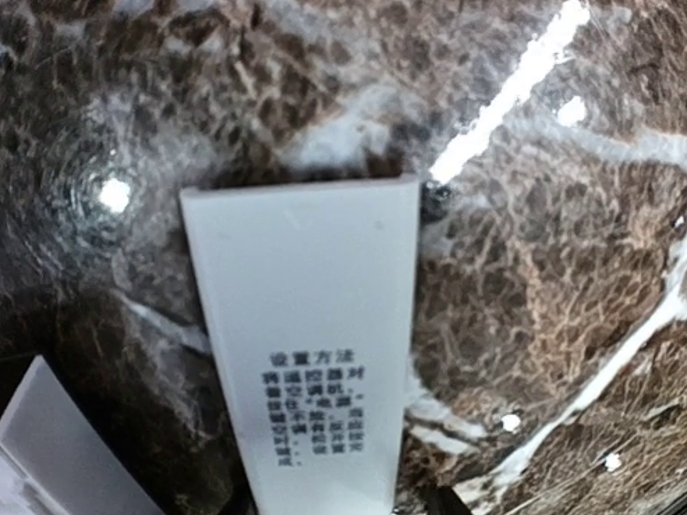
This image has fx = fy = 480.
farther target (the surface at (606, 473), the surface at (686, 315)): the surface at (606, 473)
depth to the surface at (219, 443): 8 cm
the surface at (680, 490) range from camera: 12 cm
